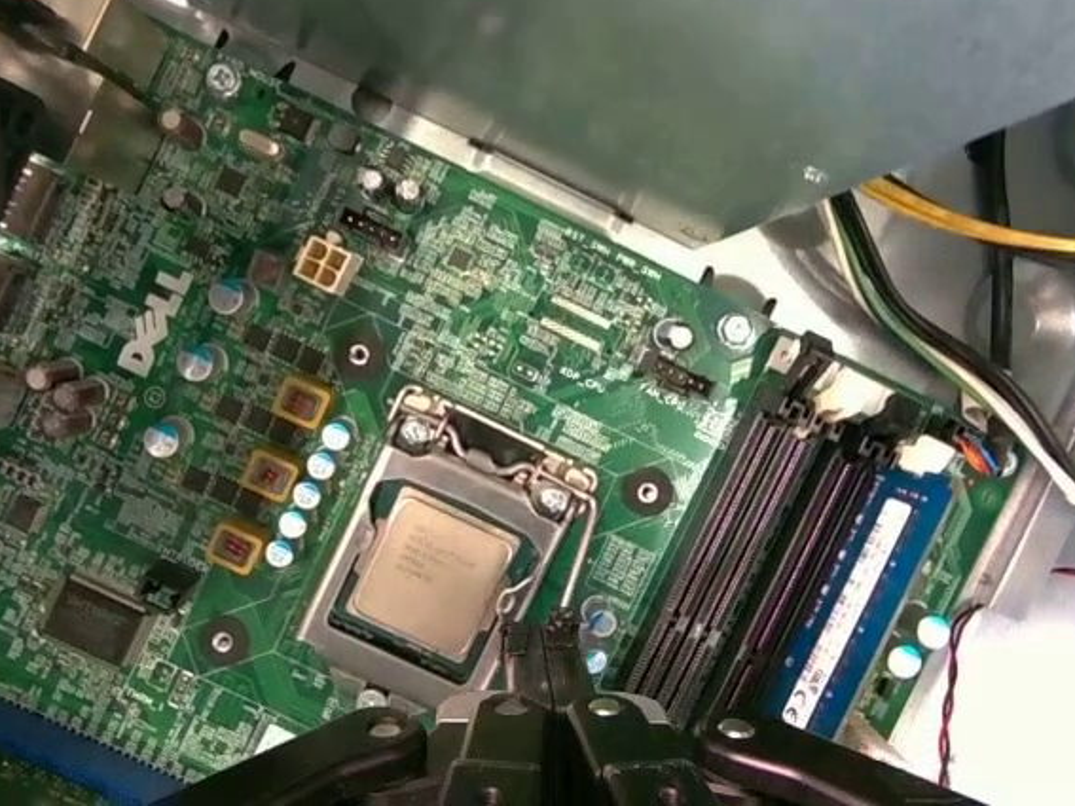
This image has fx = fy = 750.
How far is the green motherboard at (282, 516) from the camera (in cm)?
17.8
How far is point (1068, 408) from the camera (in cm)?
18.9
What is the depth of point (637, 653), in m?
0.175
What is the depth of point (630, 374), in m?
0.178
